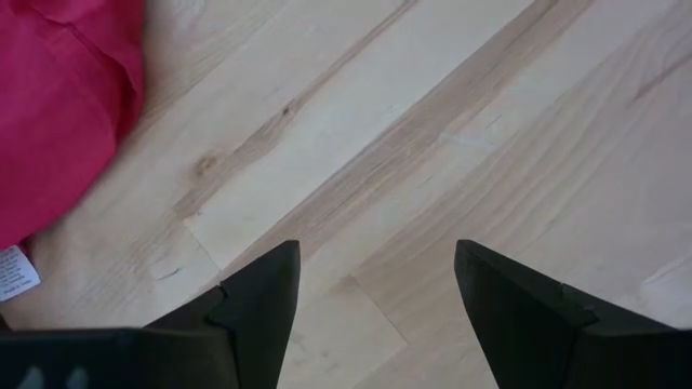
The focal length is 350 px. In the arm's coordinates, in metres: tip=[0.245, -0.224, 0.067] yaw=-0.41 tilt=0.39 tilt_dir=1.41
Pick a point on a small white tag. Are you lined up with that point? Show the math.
Small white tag: pixel (20, 280)
Going straight down, the gripper lands at: (384, 238)
Gap right in the image ≈ -0.223 m
Gap up in the image ≈ -0.026 m
Image right, in the arm's axes = (cos(yaw), sin(yaw)) = (cos(-0.41), sin(-0.41)) = (0.917, -0.399)
Image up, in the arm's axes = (-sin(yaw), cos(yaw)) = (0.399, 0.917)
Move = gap right * image right + gap up * image up = -0.223 * (0.917, -0.399) + (-0.026) * (0.399, 0.917) = (-0.215, 0.065) m
New position = tip + move = (0.245, -0.224) + (-0.215, 0.065) = (0.030, -0.159) m
Length of the move = sqrt((-0.215)^2 + 0.065^2) = 0.225 m
Lined up (within 0.02 m)? 0.225 >= 0.02, so no
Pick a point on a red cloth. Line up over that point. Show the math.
Red cloth: pixel (70, 39)
Going straight down, the gripper lands at: (384, 238)
Gap right in the image ≈ -0.160 m
Gap up in the image ≈ 0.106 m
Image right, in the arm's axes = (cos(yaw), sin(yaw)) = (cos(-0.41), sin(-0.41)) = (0.917, -0.399)
Image up, in the arm's axes = (-sin(yaw), cos(yaw)) = (0.399, 0.917)
Move = gap right * image right + gap up * image up = -0.160 * (0.917, -0.399) + 0.106 * (0.399, 0.917) = (-0.104, 0.161) m
New position = tip + move = (0.245, -0.224) + (-0.104, 0.161) = (0.141, -0.063) m
Length of the move = sqrt((-0.104)^2 + 0.161^2) = 0.192 m
Lined up before the move (within 0.02 m)? 0.192 >= 0.02, so no
